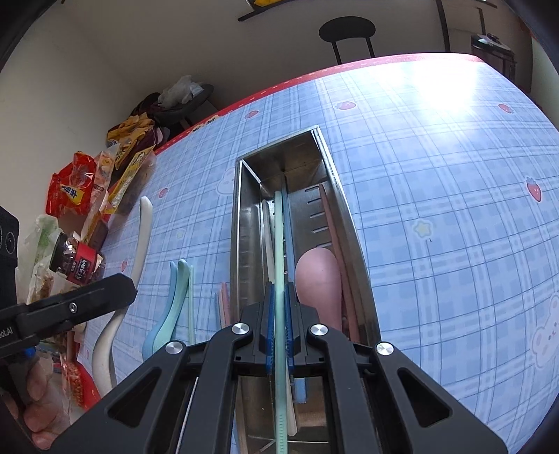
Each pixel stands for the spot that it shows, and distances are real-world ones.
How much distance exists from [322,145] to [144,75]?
1.323 meters

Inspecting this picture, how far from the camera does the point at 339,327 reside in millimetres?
133

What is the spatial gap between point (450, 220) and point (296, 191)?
0.508 ft

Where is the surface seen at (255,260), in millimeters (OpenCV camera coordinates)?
(-20, 24, 183)

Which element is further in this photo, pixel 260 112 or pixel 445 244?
pixel 260 112

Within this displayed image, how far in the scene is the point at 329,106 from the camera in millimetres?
271

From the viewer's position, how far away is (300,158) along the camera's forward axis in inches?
8.86

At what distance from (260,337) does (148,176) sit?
0.514 m

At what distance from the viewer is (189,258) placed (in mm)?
249

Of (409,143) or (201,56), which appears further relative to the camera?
(201,56)

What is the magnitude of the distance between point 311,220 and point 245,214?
6.0cm

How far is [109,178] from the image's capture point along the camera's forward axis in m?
0.678

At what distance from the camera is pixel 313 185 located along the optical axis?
21.6 cm

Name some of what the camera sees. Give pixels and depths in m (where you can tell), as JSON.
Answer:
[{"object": "box", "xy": [244, 227], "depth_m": 0.185}, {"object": "pink spoon", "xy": [318, 279], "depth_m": 0.147}, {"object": "mint green chopstick", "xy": [278, 227]}, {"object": "jar", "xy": [80, 261]}, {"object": "black stool", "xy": [347, 31]}]

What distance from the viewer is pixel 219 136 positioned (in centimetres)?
36.9

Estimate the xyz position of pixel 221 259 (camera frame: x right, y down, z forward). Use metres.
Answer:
(-0.061, 0.029, 0.225)

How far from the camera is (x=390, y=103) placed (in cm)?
22.3

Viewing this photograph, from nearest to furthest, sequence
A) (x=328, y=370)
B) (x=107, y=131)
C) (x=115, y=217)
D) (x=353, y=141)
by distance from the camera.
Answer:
(x=328, y=370), (x=353, y=141), (x=115, y=217), (x=107, y=131)
